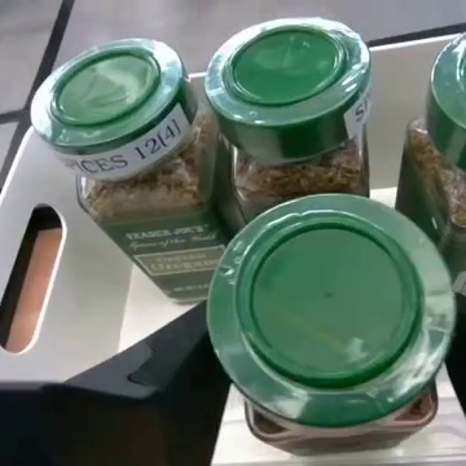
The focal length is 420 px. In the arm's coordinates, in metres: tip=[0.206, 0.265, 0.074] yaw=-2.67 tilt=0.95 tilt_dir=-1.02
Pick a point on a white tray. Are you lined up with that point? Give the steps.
White tray: at (1, 206)
Going straight down, the gripper lands at: (328, 310)
Error right in the image ≈ -0.111 m
Error up in the image ≈ 0.044 m
Image right, in the arm's axes = (cos(yaw), sin(yaw)) = (cos(-2.67), sin(-2.67)) = (-0.891, -0.454)
Image up, in the arm's axes = (-sin(yaw), cos(yaw)) = (0.454, -0.891)
Move = error right * image right + error up * image up = -0.111 * (-0.891, -0.454) + 0.044 * (0.454, -0.891) = (0.119, 0.011) m
New position = tip + move = (0.206, 0.265) + (0.119, 0.011) = (0.325, 0.276) m
Distance to move = sqrt(0.119^2 + 0.011^2) = 0.120 m
Lined up (within 0.02 m)? 0.120 >= 0.02, so no
